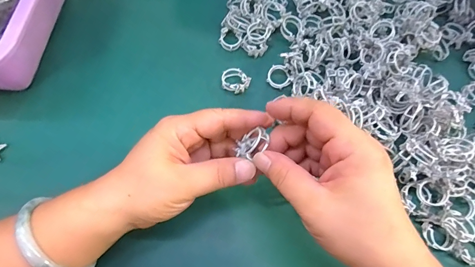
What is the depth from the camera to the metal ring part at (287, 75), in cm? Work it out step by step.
Edges: (266, 79), (292, 79)
Real size parallel to the image plane ≈ 2.8 cm
Size in pixels = 292 − 266 = 26 px
Focal length ≈ 310 px
Depth = focal length × real size / size in pixels = 310 × 2.8 / 26 = 33.4 cm
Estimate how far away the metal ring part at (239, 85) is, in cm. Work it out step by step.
Edges: (221, 79), (251, 79)
Real size parallel to the image plane ≈ 3.2 cm
Size in pixels = 251 − 221 = 30 px
Depth = focal length × real size / size in pixels = 310 × 3.2 / 30 = 33.1 cm
